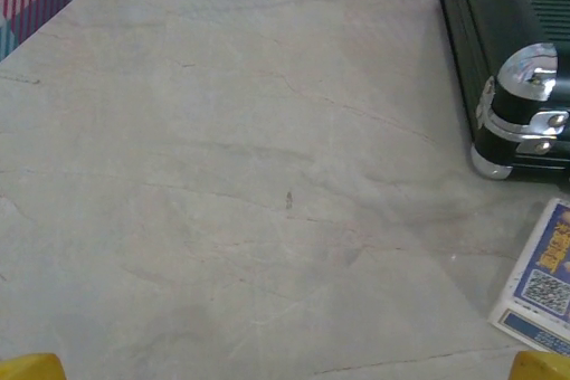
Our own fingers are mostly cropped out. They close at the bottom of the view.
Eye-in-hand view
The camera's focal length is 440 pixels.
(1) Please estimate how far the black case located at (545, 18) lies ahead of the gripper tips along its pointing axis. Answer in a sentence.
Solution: Projected onto the approach axis, the distance from the fingertips to the black case comes to 13 cm.
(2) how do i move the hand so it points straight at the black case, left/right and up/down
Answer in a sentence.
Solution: The gripper is lined up with the black case once it moves 11 cm right and 7 cm up.
